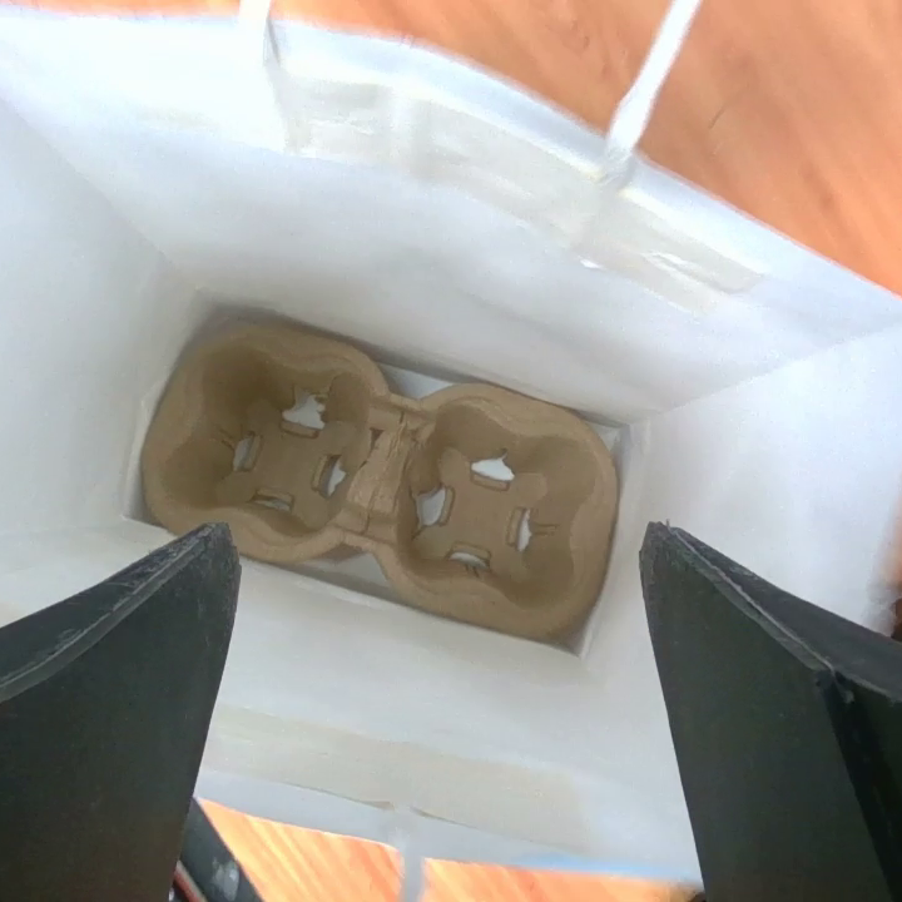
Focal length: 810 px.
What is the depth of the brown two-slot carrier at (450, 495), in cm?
33.9
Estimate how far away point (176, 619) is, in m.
0.117
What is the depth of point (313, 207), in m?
0.242
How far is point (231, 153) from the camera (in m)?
0.220
